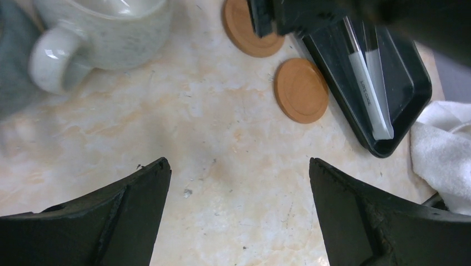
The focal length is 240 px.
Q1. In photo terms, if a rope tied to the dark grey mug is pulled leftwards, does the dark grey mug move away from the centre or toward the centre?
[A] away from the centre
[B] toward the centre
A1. A

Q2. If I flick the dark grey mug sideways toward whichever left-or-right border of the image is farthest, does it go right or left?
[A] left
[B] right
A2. B

